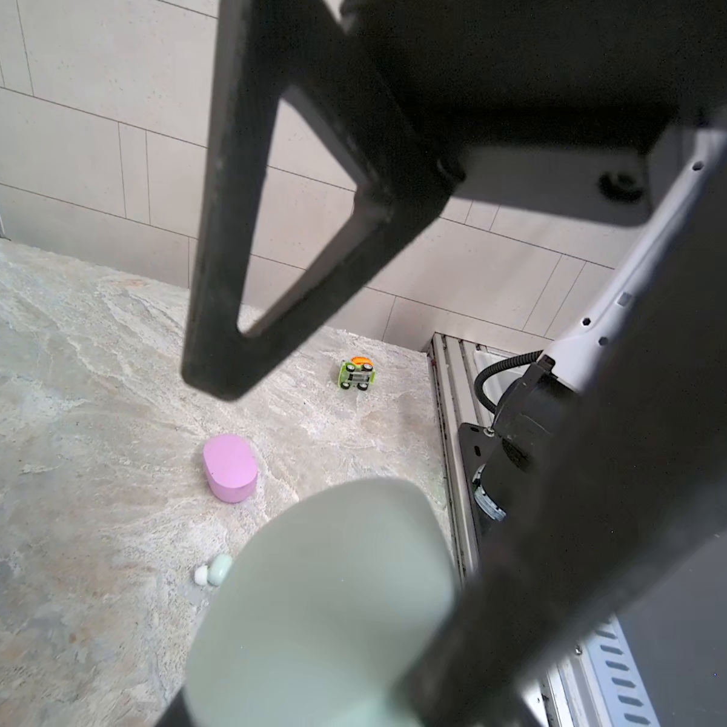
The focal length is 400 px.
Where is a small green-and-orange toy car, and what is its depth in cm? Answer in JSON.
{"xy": [355, 372], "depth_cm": 50.4}
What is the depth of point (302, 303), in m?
0.098
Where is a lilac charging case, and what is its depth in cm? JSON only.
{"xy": [230, 463], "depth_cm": 35.3}
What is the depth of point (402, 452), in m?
0.451
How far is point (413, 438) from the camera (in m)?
0.471
